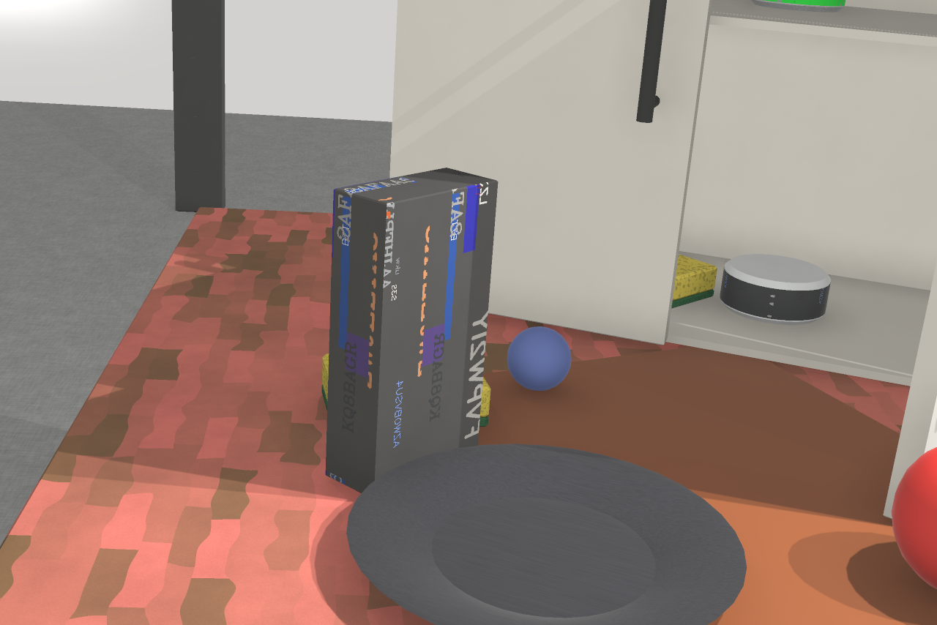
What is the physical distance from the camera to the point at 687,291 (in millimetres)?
945

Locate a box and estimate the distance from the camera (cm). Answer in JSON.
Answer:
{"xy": [407, 320], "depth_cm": 60.4}

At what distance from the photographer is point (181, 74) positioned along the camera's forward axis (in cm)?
340.5

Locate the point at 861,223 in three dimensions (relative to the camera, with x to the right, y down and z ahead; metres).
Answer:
(0.351, -0.079, 1.037)

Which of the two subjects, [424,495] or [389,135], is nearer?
[424,495]

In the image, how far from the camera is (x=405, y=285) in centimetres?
59.5

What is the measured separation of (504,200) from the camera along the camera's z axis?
0.876 m

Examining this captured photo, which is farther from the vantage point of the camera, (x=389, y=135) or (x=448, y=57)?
(x=389, y=135)

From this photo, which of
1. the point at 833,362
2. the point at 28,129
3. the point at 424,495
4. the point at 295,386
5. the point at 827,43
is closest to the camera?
the point at 424,495

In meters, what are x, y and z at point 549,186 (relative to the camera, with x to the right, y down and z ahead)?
(0.060, -0.093, 0.861)

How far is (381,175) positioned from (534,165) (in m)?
3.362

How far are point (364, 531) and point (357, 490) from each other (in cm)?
6.7

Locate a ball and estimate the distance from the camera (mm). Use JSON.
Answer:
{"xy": [539, 358], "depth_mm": 753}

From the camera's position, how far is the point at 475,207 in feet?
2.042

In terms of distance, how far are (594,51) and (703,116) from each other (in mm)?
267

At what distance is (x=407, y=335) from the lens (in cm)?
60.7

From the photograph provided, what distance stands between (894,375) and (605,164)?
0.257m

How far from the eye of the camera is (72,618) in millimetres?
510

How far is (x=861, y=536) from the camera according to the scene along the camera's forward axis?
621 mm
